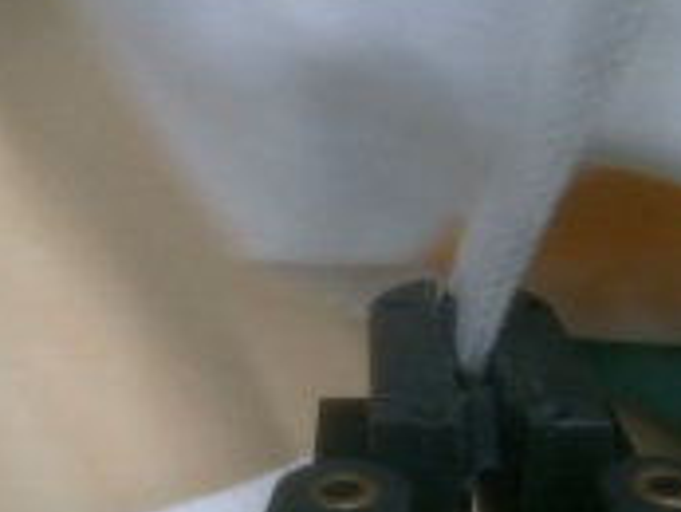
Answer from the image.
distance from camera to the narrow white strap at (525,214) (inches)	3.7
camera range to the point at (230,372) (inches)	7.3
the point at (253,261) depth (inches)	7.6
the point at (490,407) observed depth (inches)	3.4
